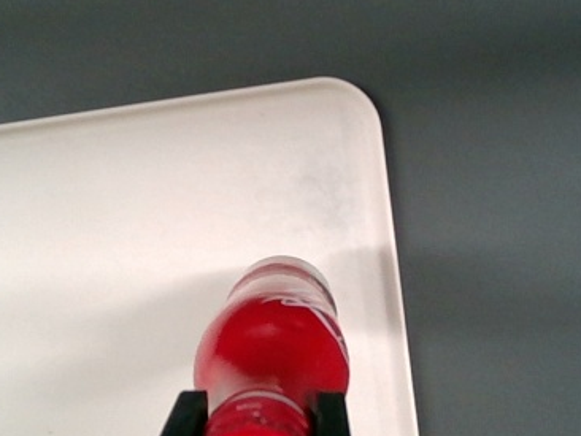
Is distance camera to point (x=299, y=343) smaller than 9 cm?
no
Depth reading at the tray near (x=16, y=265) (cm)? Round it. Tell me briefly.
The camera is 40 cm from the tray near (x=16, y=265).
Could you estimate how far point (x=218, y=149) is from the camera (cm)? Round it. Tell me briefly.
Its depth is about 38 cm.
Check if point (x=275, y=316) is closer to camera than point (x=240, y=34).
yes
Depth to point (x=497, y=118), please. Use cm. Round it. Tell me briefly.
About 37 cm from the camera.
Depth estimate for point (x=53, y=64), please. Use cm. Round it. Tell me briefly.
That's 38 cm.
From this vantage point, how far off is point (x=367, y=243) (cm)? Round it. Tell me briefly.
Estimated at 38 cm.
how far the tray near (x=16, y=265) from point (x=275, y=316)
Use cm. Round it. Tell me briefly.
roughly 27 cm
